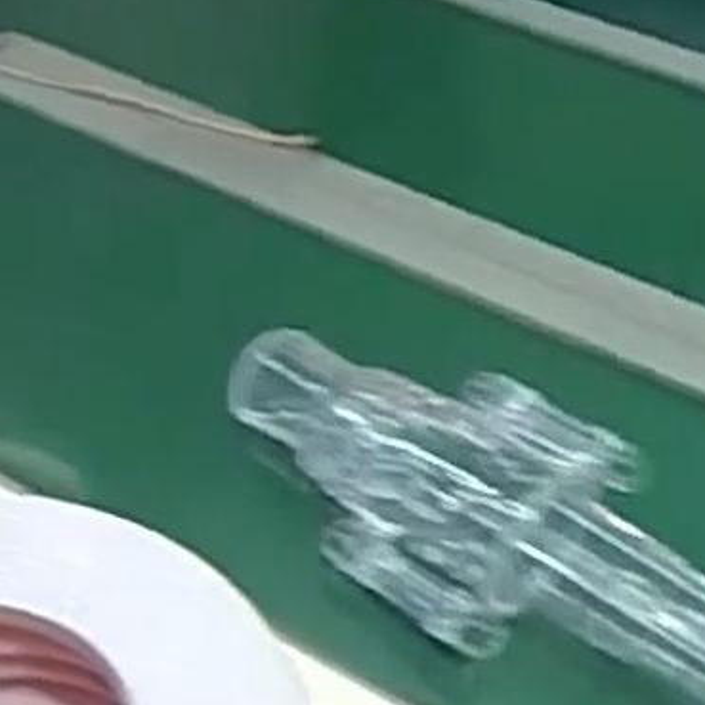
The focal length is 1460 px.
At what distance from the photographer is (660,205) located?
52.06 inches

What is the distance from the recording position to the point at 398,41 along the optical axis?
1.321m

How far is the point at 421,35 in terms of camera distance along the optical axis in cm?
130.6

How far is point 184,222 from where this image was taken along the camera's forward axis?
97.7 cm

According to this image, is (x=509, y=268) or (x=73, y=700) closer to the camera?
(x=73, y=700)

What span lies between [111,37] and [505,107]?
39.7cm

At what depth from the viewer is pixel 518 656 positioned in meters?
0.670

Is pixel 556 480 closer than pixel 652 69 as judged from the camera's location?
Yes

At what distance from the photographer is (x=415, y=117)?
137.1 centimetres

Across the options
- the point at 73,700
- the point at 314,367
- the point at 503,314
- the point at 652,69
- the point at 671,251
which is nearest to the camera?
the point at 73,700

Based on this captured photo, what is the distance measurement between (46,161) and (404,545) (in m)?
0.451

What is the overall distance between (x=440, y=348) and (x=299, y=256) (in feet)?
0.370

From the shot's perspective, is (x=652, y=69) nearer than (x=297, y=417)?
No

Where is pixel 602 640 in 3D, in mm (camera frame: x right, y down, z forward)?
(112, 130, 660)

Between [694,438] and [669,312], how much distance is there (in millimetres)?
82

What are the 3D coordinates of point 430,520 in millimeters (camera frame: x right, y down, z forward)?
(38, 82, 710)

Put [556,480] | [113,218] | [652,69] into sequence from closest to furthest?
[556,480], [113,218], [652,69]

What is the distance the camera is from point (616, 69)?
48.67 inches

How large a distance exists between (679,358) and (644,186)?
0.479 meters

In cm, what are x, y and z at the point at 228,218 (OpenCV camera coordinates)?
(-8.3, -8.9, 96.9)

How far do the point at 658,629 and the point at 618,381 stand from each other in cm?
24.4

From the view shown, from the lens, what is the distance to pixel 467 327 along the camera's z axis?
0.904m

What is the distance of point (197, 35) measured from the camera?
1.413 m
